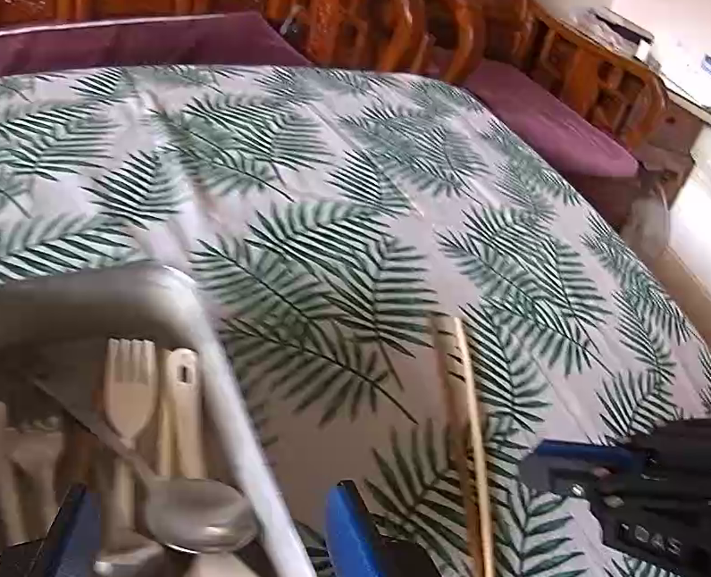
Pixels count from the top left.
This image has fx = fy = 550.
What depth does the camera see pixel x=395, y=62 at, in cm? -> About 83.5 cm
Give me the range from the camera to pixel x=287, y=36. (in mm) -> About 1093 mm
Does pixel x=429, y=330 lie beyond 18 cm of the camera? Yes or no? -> Yes
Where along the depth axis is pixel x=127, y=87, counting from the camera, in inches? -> About 20.6 in
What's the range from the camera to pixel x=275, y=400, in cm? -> About 29.2 cm
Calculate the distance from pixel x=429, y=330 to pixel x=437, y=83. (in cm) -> About 54.4 cm
